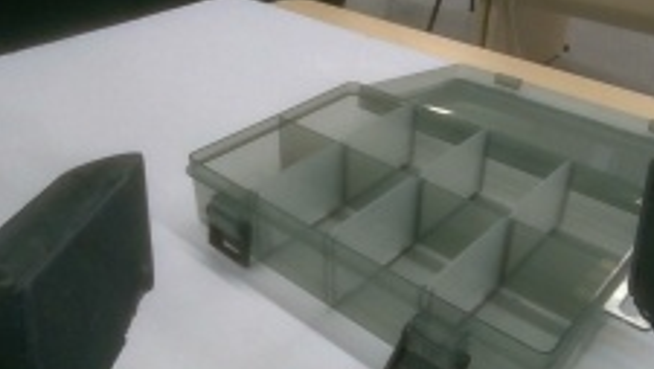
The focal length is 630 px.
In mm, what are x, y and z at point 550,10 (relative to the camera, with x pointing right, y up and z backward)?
(589, 460, -1630)

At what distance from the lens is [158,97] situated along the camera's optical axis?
468 mm

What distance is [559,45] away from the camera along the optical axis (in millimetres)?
2135

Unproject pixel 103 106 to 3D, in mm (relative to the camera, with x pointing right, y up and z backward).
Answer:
(-161, 57, -454)

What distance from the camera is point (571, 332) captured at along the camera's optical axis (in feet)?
0.712

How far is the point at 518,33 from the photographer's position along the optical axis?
1.837 m

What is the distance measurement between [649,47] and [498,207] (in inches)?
87.62

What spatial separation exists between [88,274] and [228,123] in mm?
362

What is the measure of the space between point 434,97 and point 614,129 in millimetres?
122

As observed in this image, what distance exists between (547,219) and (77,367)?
27.3cm

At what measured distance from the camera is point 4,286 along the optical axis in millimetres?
62

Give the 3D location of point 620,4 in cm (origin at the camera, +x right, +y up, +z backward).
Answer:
(71.4, 43.8, -149.9)

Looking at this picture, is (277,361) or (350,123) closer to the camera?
(277,361)

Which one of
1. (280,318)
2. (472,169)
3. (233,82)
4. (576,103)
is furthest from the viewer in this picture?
(233,82)

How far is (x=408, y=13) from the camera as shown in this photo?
2.610 m

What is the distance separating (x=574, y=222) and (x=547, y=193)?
3.4cm

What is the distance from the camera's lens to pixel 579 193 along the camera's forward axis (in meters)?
0.314

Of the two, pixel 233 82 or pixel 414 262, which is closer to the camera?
pixel 414 262

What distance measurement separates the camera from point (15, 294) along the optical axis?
0.063 meters

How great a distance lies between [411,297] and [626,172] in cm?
21.2

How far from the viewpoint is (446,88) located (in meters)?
0.464

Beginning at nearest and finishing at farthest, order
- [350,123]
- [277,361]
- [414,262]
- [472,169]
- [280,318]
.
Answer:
[277,361] → [280,318] → [414,262] → [472,169] → [350,123]

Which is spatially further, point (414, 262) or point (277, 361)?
point (414, 262)
